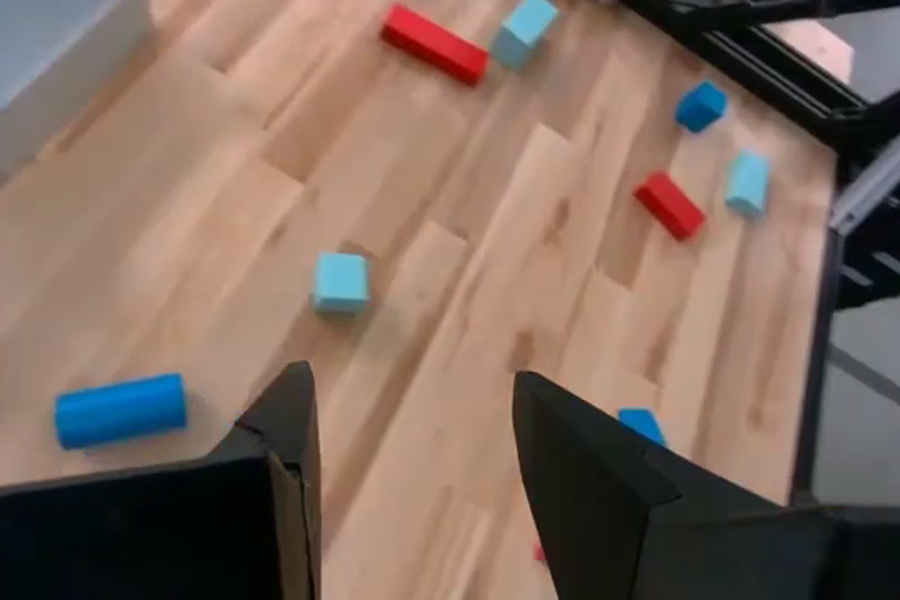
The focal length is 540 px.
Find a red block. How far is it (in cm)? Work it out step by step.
Location: (659, 192)
Edges: (647, 182), (696, 231)
Size in pixels = √((696 − 647)² + (231 − 182)²) = 69 px
True size ≈ 6.0 cm
Distance = focal length × true size ÷ size in pixels = 540 × 6.0 ÷ 69 = 47.0 cm
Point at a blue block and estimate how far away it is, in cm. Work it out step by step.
Location: (339, 285)
Edges: (340, 254), (340, 310)
Size in pixels = 310 − 254 = 56 px
True size ≈ 3.6 cm
Distance = focal length × true size ÷ size in pixels = 540 × 3.6 ÷ 56 = 34.7 cm
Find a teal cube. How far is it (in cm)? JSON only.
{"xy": [747, 177], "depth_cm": 49.8}
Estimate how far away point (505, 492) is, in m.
0.360
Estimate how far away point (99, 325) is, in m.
0.314
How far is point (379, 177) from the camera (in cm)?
40.0
